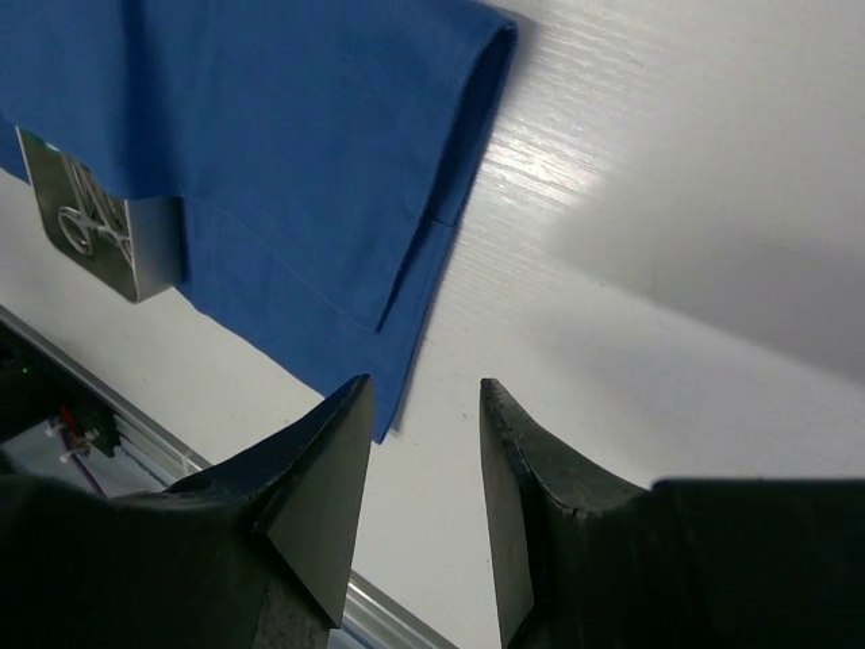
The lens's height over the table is 0.17 metres.
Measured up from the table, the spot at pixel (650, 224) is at 0.00 metres.
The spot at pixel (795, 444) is 0.00 metres above the table.
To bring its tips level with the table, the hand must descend 0.07 metres.
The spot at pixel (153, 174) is 0.02 metres above the table.
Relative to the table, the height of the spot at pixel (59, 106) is 0.03 metres.
